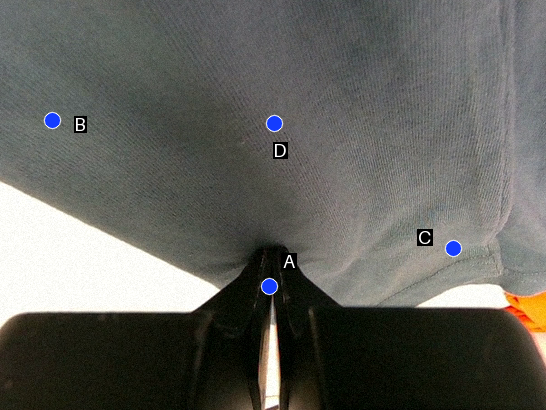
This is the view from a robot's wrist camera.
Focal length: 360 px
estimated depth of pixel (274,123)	0.101 metres
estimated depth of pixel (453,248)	0.188 metres
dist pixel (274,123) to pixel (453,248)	0.136 metres
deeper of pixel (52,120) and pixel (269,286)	pixel (269,286)
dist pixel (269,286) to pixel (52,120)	0.073 metres
